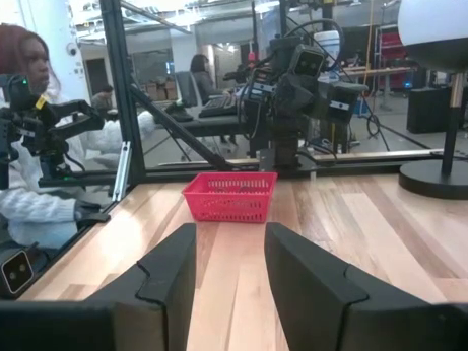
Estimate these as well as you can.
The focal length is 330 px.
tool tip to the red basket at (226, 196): 0.43 m
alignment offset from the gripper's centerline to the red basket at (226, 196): 0.03 m right, 0.16 m down
